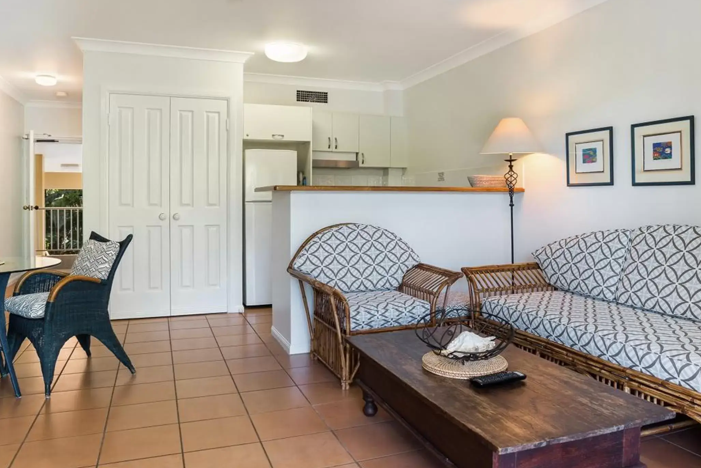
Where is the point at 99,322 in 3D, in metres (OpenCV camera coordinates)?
(-1.49, 0.52, 3.37)

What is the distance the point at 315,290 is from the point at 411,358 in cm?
107

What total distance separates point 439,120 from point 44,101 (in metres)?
5.49

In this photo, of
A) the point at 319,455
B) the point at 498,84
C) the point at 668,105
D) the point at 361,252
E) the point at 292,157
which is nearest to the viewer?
the point at 319,455

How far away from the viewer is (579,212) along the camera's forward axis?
12.4 ft

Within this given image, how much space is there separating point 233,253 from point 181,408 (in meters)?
2.49

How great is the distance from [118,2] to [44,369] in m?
2.42

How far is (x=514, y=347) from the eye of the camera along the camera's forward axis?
2.61 meters

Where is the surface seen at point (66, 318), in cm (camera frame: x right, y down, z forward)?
(-159, 47, 318)

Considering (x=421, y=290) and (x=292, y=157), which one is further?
(x=292, y=157)

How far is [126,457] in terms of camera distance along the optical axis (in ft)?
7.74

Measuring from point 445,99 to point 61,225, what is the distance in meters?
7.91

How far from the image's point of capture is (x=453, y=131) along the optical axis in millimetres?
5325

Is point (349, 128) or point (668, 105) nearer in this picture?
point (668, 105)

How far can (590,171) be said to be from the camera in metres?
3.66

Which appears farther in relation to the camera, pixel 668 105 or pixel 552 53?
pixel 552 53

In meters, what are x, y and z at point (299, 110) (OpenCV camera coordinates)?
(-0.54, -1.31, 5.84)

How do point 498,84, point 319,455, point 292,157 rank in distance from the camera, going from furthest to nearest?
point 292,157, point 498,84, point 319,455

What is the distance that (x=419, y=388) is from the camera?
2.08 meters

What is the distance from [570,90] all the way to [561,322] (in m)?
1.87

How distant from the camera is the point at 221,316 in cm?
516

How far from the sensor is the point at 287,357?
3792mm

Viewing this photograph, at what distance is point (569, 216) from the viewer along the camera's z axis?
152 inches
